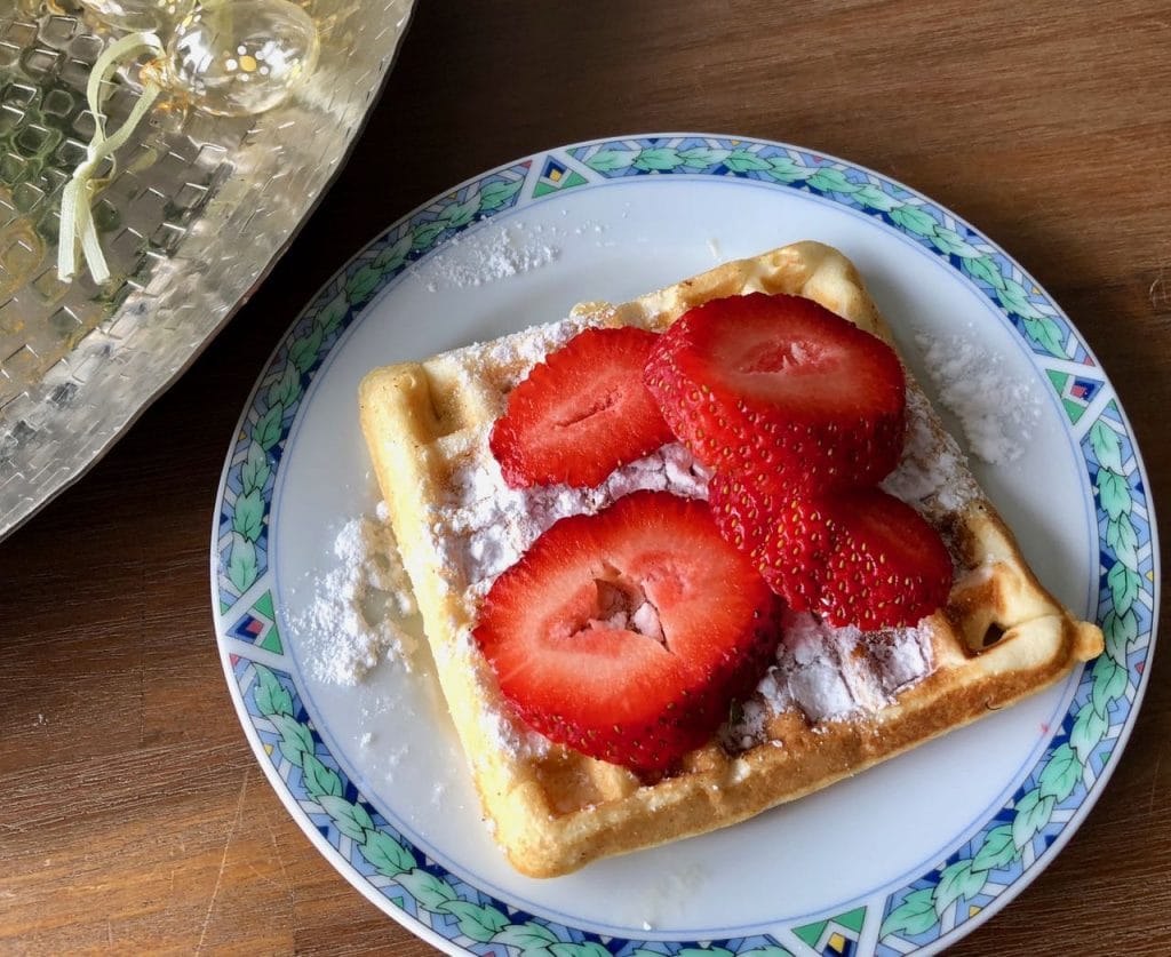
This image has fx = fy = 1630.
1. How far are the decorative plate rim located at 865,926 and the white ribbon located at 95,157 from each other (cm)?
Estimated: 23.1 cm.
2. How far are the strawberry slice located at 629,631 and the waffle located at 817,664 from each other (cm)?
Estimated: 3.8 cm.
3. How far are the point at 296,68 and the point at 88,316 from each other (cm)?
Estimated: 7.6 cm.
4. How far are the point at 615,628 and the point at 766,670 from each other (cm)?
Estimated: 3.1 cm.
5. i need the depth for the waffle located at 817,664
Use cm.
It's 31.7 cm away.
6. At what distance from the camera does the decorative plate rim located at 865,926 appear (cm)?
Depth: 30.8 cm.
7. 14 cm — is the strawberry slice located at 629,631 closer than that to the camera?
no
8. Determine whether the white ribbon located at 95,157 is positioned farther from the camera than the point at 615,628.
yes
